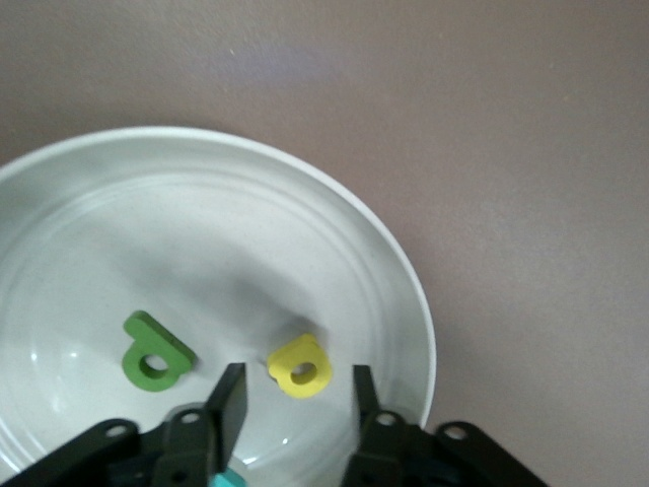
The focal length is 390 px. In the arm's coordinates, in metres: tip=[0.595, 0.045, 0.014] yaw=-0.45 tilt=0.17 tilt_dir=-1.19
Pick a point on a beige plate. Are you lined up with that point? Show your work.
Beige plate: pixel (204, 141)
Spot straight below the gripper: (300, 379)
Offset right in the picture ~ -0.030 m
Offset up in the picture ~ 0.100 m
Picture right, in the arm's axes = (cos(yaw), sin(yaw)) = (cos(-0.45), sin(-0.45)) = (0.900, -0.435)
Picture up, in the arm's axes = (-sin(yaw), cos(yaw)) = (0.435, 0.900)
Move = offset right * picture right + offset up * picture up = -0.030 * (0.900, -0.435) + 0.100 * (0.435, 0.900) = (0.017, 0.103) m
Goal = tip + move = (0.595, 0.045) + (0.017, 0.103) = (0.612, 0.148) m
Length of the move = sqrt(0.017**2 + 0.103**2) = 0.104 m
Lined up (within 0.02 m)? 0.104 >= 0.02, so no
